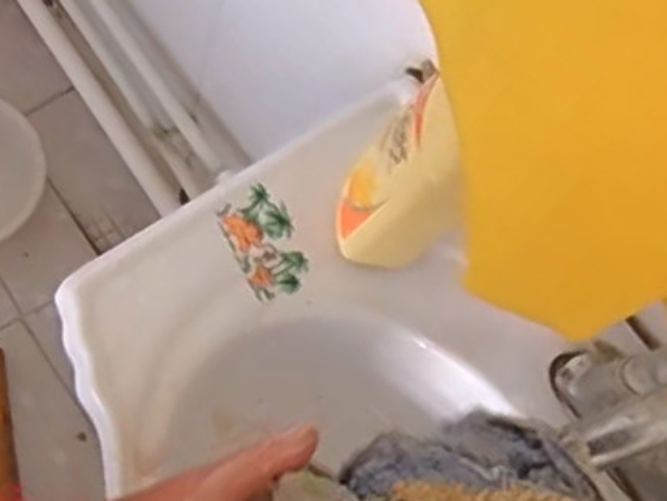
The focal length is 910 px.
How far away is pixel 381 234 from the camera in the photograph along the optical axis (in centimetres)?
63.2

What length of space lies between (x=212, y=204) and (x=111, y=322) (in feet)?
0.390

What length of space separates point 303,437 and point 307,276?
0.818 ft

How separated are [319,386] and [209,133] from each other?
57.8 centimetres

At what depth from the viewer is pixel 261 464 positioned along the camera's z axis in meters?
0.436

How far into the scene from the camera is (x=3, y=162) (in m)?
1.440

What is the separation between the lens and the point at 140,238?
65.4 cm

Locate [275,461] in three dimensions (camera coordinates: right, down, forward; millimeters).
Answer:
(-28, 100, 438)

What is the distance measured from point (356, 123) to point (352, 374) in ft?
0.626

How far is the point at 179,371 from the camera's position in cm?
63.2

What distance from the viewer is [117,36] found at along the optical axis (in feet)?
4.072

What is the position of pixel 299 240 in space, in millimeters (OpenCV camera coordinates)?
(-28, -7, 693)

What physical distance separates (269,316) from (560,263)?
34.2cm

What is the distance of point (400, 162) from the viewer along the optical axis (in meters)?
0.588

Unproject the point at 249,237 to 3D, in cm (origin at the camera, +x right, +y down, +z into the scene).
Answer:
(-6.3, -0.9, 68.0)

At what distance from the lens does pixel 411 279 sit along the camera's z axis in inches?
28.33

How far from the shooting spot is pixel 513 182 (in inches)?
14.39

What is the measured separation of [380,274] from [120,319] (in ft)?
0.642
